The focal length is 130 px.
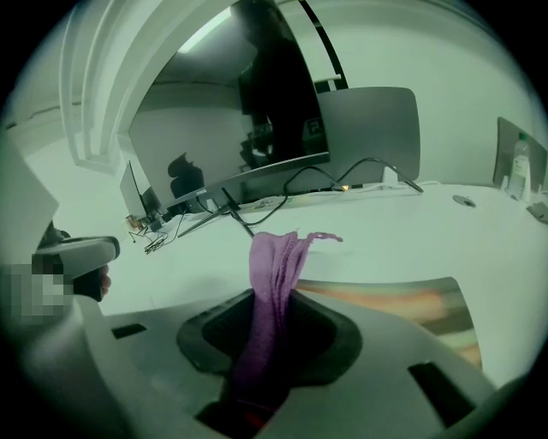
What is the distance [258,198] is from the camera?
0.436 metres

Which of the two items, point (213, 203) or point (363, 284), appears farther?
point (213, 203)

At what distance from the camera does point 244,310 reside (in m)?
0.083

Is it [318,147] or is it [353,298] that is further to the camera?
[318,147]

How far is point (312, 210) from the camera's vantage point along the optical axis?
28.1cm

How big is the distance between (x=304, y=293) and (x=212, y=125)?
29.8cm

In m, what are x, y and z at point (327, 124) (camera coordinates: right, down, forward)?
(0.126, -0.231, 0.244)

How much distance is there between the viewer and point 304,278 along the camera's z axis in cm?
14.5

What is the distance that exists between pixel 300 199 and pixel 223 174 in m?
0.213

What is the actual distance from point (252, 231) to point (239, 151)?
0.163m

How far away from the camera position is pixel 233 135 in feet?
0.662

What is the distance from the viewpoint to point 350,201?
0.263m

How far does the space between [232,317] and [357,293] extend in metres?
0.113

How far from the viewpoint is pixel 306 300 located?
0.249 feet

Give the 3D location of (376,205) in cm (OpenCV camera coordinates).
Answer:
(21.1, -3.9, 22.2)

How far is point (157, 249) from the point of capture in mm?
362

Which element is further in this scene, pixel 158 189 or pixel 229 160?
pixel 158 189

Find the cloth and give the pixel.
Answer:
(272, 274)
